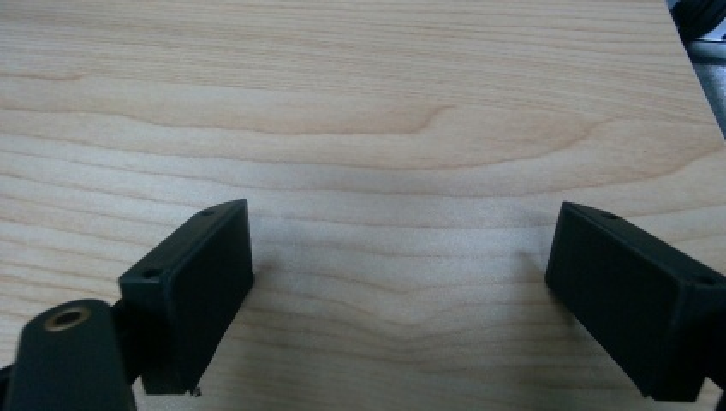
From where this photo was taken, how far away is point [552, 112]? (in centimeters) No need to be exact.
13
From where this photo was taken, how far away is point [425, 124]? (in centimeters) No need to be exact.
13
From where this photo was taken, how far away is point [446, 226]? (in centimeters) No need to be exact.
11
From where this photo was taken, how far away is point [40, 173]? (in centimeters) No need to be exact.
12
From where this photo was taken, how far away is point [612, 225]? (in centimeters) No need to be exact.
8
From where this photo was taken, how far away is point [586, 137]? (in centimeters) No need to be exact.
13
